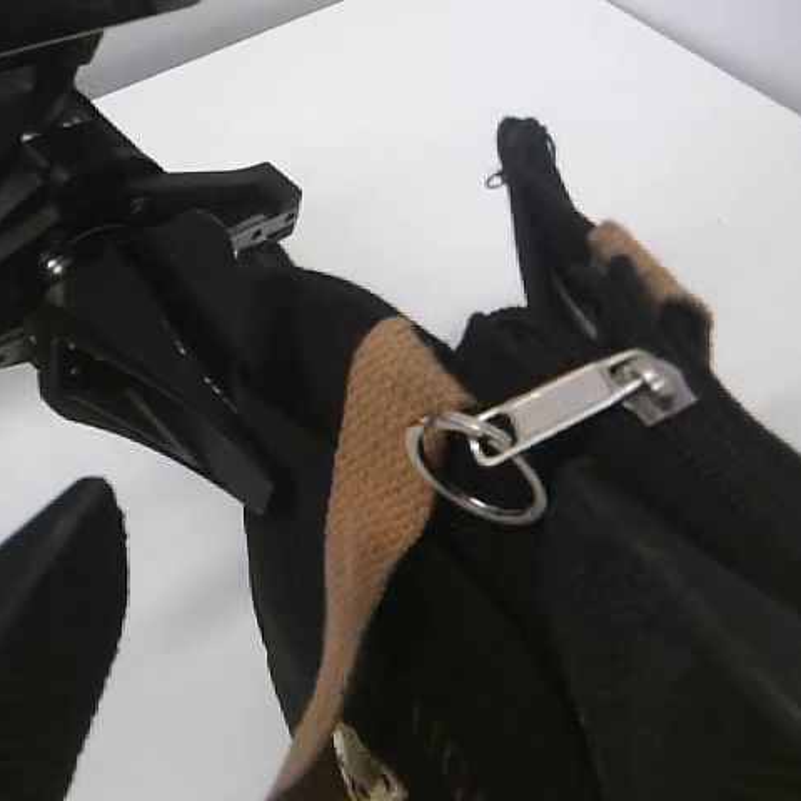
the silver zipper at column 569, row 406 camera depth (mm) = 123
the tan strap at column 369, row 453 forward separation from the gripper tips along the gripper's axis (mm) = 30
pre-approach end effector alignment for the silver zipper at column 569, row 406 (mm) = right 35 / up 17
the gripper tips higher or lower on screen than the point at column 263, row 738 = higher
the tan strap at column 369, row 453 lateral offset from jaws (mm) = right 6
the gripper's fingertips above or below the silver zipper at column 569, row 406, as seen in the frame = below
